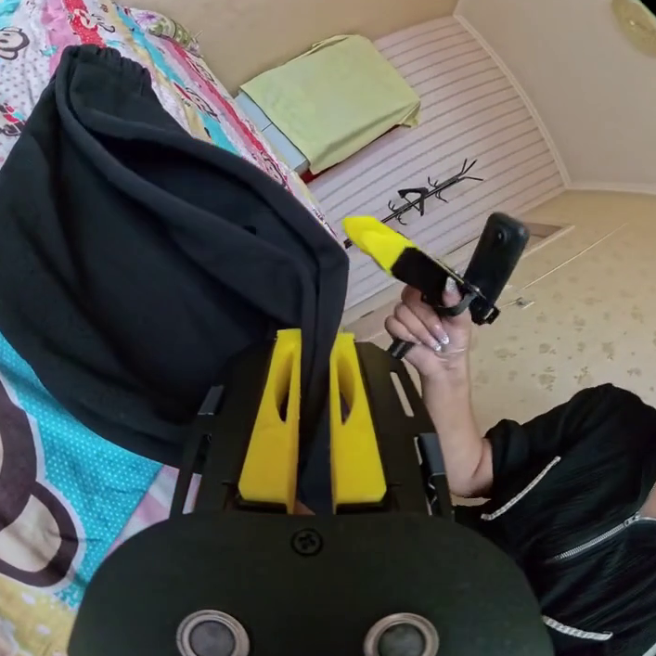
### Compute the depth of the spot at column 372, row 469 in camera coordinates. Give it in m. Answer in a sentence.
The distance between the lens and the spot at column 372, row 469 is 0.066 meters.

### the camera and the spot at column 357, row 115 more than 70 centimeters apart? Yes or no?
Yes

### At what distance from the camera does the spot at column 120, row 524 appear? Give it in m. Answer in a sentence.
The spot at column 120, row 524 has a depth from the camera of 0.091 meters.

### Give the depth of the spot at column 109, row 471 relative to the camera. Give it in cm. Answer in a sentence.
From the viewpoint of this photo, the spot at column 109, row 471 is 10.4 centimeters away.

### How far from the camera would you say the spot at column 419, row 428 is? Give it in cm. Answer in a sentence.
From the lens, the spot at column 419, row 428 is about 7.8 centimeters away.

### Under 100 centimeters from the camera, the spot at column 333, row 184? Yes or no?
No

